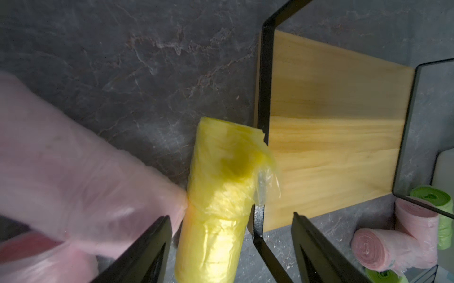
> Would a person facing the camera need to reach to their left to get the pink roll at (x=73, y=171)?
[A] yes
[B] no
[B] no
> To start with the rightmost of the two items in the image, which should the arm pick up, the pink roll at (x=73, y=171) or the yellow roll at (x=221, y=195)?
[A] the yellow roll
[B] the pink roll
[A] the yellow roll
